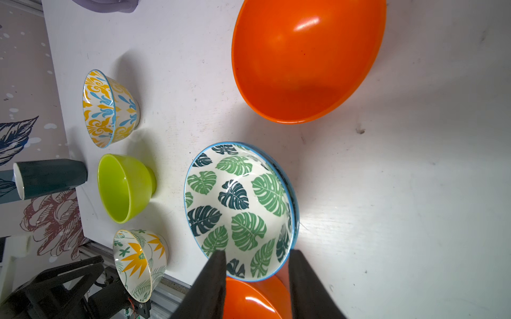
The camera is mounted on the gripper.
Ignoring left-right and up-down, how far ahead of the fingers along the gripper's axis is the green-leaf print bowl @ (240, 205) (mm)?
Roughly 100 millimetres ahead of the tips.
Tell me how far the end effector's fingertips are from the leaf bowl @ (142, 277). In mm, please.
roughly 353 millimetres
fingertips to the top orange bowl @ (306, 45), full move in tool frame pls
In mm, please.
47 millimetres to the right, 101 millimetres up and 135 millimetres forward from the fingertips.
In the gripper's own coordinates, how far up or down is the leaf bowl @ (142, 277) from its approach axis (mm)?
For the arm to point straight at the leaf bowl @ (142, 277), its up/down shift in the gripper frame is 246 millimetres down.
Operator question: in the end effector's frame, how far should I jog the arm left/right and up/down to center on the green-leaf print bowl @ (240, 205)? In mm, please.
To line the gripper up with the green-leaf print bowl @ (240, 205) in its own frame, it should move 19 millimetres to the left and 51 millimetres down.
